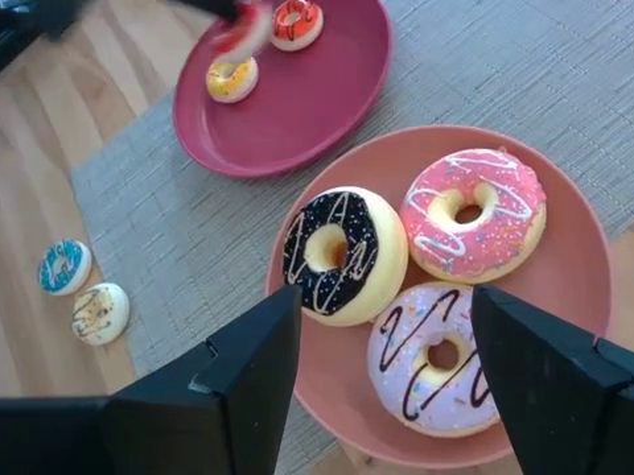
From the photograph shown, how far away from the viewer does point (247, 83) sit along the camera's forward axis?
373mm

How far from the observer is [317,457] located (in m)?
0.258

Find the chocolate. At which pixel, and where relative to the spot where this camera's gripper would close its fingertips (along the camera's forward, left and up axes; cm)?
(337, 257), offset (14.6, 0.8, 0.6)

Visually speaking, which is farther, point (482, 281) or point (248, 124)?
point (248, 124)

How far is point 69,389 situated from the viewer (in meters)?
0.357

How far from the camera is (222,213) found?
0.354m

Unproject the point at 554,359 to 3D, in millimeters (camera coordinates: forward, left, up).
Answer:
(67, -39, -20)

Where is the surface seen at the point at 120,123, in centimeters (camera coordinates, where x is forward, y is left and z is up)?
(45.1, 19.7, 11.5)

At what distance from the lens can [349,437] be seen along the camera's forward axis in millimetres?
227

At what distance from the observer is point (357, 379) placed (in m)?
0.251

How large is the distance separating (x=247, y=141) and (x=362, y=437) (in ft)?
0.806

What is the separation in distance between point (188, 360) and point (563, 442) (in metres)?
0.062

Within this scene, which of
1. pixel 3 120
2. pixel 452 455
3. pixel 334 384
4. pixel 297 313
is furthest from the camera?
pixel 3 120

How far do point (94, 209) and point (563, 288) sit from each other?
39.8 cm

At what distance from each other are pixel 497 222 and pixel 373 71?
0.171m

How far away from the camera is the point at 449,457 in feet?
0.670

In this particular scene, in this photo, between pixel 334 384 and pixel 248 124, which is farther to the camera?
pixel 248 124

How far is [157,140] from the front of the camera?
0.418 meters

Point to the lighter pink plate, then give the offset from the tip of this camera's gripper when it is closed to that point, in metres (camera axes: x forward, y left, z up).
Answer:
(581, 251), offset (0.104, -0.118, 0.011)
